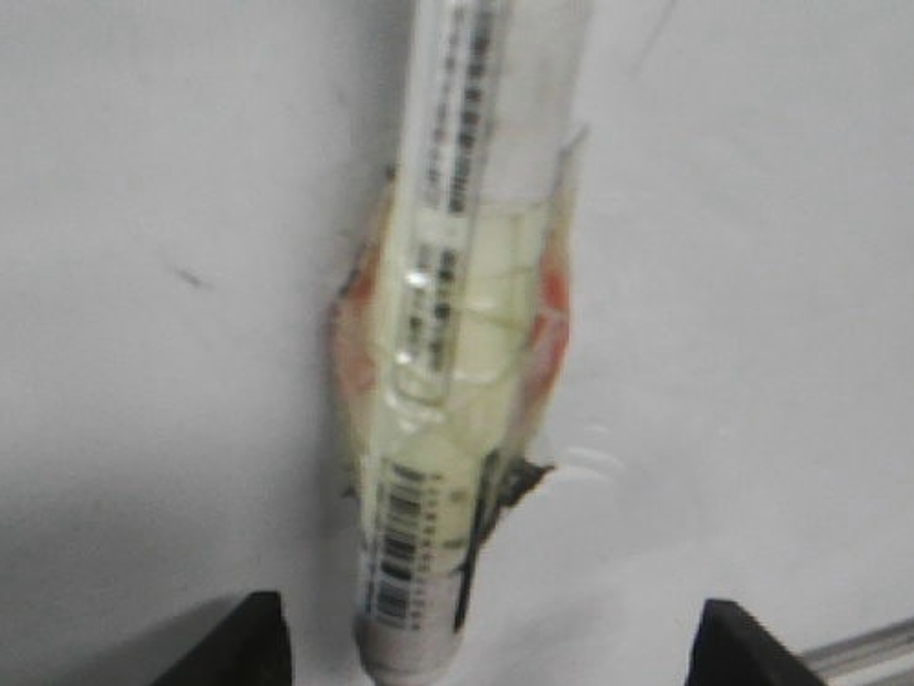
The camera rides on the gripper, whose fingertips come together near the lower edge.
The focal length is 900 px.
How would you describe where the marker at (443, 365) is, relative to the fingers, on all three gripper axes in centimeters? Reply in plain English.

The move is 0.5 cm left, 4.2 cm up and 0.8 cm back.

